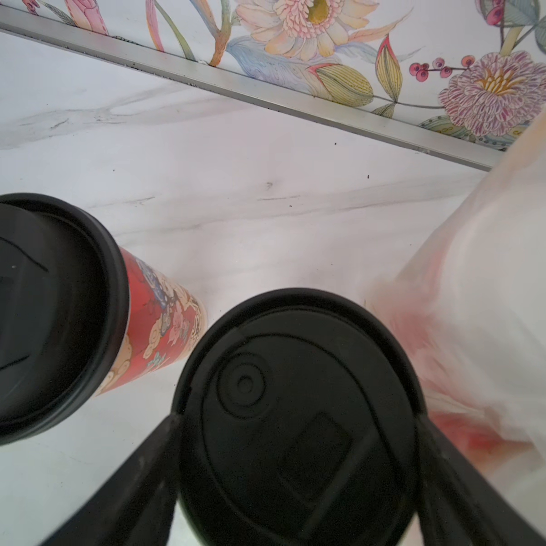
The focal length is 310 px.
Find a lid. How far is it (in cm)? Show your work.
Pixel: (300, 396)
Edges: (183, 417), (414, 416)
Span in the image = √((414 − 183)² + (417 − 416)²) = 231 px
Actual span ≈ 6.9 cm
Depth = focal length × actual span / span in the image = 310 × 6.9 / 231 = 9.3 cm
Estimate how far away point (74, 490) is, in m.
0.25
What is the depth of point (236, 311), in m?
0.10
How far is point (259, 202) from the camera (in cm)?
30.0
